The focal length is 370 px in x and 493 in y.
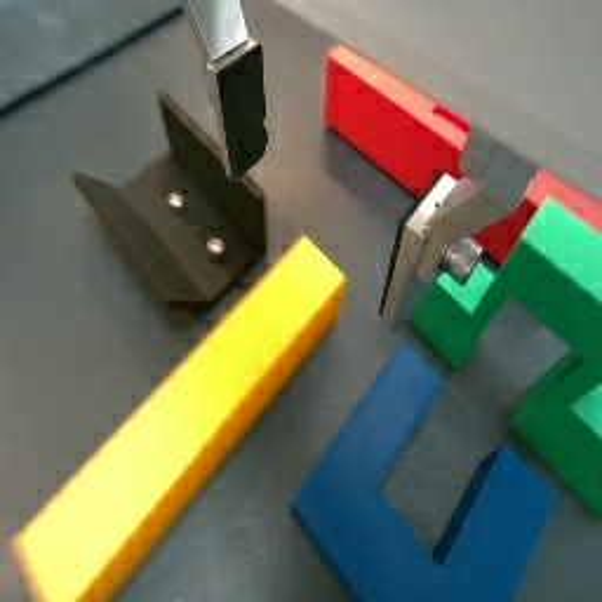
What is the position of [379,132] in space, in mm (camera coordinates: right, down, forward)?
(72, -107, 310)

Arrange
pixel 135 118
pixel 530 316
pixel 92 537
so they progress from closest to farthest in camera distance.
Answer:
1. pixel 92 537
2. pixel 530 316
3. pixel 135 118

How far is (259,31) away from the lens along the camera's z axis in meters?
0.417

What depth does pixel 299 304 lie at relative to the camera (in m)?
0.228

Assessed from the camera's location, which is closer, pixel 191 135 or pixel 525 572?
pixel 525 572

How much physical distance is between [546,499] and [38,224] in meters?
0.378

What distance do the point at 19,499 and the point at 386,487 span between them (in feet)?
0.709

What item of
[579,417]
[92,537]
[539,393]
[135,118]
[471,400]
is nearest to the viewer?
[92,537]

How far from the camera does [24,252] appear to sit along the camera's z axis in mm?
284

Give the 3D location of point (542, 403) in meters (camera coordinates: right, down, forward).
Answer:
(0.142, 0.044, 0.209)

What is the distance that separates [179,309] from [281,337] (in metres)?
0.070

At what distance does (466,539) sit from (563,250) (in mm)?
115

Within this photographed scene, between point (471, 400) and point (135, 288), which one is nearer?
point (471, 400)

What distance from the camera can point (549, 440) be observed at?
0.716 feet

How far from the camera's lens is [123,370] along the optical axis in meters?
0.247

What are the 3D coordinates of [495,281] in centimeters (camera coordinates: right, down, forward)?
(10.7, -0.8, 19.5)

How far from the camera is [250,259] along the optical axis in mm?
278

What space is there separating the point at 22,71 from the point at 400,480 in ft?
1.404

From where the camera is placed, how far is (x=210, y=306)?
268mm

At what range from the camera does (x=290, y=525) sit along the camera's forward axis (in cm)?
21.1

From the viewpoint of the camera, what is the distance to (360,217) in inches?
12.09

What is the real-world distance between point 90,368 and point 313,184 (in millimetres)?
204
